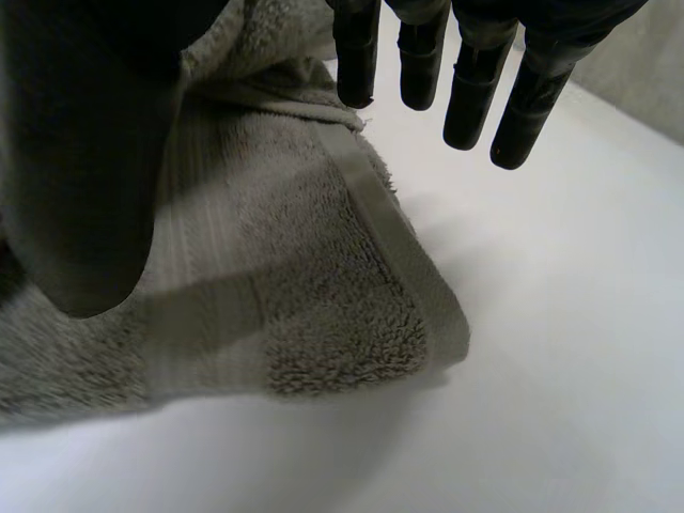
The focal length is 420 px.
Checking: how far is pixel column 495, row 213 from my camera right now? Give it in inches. Roughly 16.1 inches
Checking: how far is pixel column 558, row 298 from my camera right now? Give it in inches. Roughly 14.1 inches
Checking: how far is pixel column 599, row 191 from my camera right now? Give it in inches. Roughly 18.0 inches
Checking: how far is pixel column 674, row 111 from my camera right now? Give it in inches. Roughly 21.3 inches
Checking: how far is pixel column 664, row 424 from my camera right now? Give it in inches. Roughly 11.9 inches
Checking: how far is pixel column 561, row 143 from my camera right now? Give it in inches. Roughly 19.9 inches
